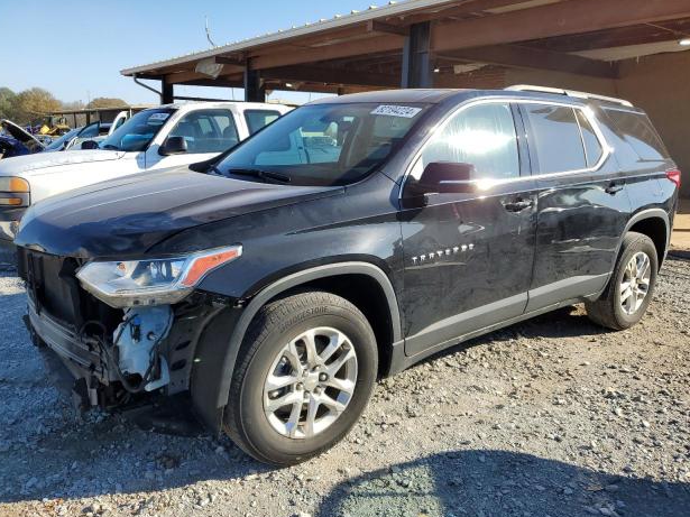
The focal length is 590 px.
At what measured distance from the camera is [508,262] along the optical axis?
3.64m

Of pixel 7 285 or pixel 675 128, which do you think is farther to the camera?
pixel 675 128

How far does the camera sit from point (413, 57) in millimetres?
9944

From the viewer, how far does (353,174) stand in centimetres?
320

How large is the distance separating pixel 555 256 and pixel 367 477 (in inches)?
80.7

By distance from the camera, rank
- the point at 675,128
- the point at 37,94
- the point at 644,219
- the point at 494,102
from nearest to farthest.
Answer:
the point at 494,102 < the point at 644,219 < the point at 675,128 < the point at 37,94

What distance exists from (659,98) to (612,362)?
476 inches

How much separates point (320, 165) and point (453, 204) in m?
0.81

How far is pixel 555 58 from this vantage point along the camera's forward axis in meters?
12.9

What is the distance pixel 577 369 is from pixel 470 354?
0.74 metres

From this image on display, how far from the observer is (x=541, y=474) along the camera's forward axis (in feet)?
9.38

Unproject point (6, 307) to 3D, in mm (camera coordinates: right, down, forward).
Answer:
(-2950, 430, 5133)

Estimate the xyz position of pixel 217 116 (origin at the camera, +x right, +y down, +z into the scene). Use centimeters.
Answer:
(-158, -176, 726)

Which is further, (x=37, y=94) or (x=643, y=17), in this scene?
(x=37, y=94)

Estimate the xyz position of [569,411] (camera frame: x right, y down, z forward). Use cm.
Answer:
(135, 92, 351)

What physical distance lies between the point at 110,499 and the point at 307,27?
1015cm

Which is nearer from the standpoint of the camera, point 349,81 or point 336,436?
point 336,436

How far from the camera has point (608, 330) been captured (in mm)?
4912

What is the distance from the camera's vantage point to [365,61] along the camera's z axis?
51.9 feet

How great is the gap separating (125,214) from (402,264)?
139 cm

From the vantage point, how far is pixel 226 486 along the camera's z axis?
2764 millimetres

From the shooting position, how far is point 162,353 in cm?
252

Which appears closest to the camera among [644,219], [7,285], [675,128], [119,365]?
[119,365]
